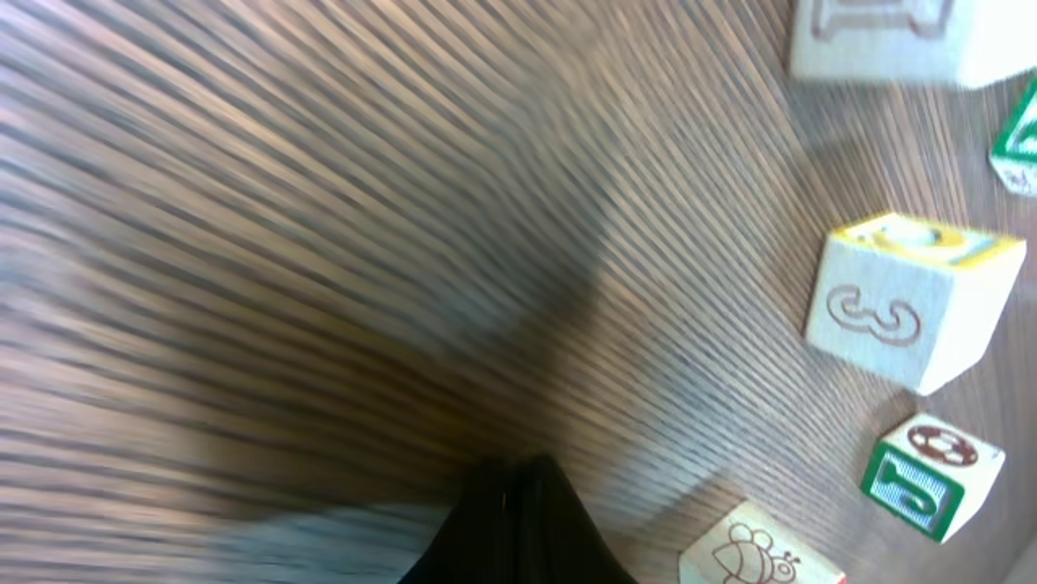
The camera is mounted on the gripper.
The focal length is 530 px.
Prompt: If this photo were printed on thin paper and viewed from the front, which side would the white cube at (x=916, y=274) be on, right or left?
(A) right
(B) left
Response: A

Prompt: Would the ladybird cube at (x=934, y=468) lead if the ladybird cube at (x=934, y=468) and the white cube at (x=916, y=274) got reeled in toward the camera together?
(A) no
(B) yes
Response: A

